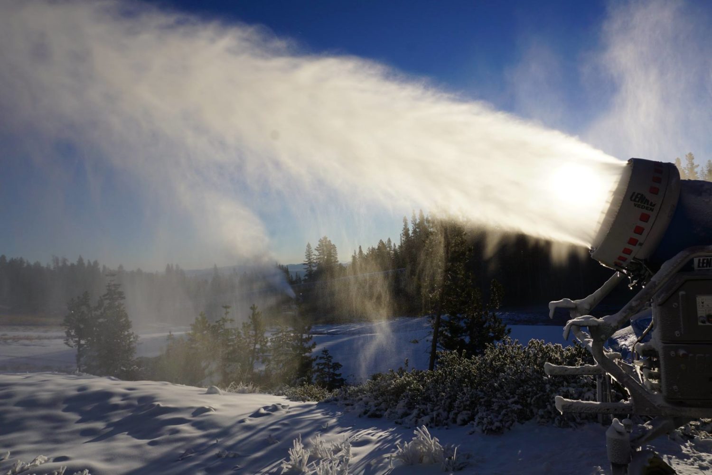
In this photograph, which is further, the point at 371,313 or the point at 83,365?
the point at 371,313

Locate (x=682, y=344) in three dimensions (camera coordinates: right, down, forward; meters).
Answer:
(2.58, 0.84, 3.10)

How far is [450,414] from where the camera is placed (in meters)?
6.37

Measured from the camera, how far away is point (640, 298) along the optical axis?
3043 mm

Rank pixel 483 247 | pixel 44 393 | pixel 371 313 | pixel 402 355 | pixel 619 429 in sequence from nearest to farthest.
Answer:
pixel 619 429, pixel 44 393, pixel 402 355, pixel 483 247, pixel 371 313

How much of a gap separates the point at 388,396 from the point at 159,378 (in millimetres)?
33846

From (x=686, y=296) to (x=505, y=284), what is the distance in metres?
49.8

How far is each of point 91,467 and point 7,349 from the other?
57.1m

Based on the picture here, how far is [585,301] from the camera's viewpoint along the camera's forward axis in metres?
4.26

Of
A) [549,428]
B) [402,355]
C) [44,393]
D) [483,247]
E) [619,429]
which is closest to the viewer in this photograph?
[619,429]

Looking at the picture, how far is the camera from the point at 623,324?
3.26 metres

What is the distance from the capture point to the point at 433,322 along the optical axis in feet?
73.3

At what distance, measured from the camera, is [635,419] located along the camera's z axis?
208 inches

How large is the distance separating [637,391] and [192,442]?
5.13 meters

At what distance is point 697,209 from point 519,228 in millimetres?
5238

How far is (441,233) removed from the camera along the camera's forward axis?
68.9 ft

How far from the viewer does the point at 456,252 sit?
20.4 m

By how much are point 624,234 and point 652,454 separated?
1.77m

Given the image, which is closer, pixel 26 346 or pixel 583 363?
pixel 583 363

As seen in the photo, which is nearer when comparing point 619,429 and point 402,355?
point 619,429

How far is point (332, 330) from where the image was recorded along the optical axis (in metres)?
52.9

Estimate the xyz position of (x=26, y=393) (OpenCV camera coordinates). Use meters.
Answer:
(-5.54, 2.62, 6.59)

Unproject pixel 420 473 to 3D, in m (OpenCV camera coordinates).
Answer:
(0.70, 2.57, 4.27)
